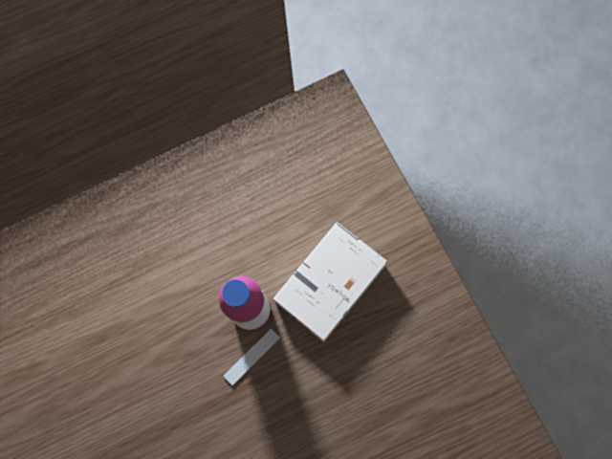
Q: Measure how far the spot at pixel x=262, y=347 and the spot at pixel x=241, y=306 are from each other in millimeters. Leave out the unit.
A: 147
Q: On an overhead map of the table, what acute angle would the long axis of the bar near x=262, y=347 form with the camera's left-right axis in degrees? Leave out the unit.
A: 45
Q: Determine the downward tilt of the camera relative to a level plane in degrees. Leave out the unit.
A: 76
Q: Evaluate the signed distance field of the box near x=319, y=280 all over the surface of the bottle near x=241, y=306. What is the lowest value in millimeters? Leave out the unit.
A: 7
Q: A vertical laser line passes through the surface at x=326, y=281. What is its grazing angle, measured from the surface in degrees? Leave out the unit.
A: 90
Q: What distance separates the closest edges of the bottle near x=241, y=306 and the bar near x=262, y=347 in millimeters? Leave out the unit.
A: 10
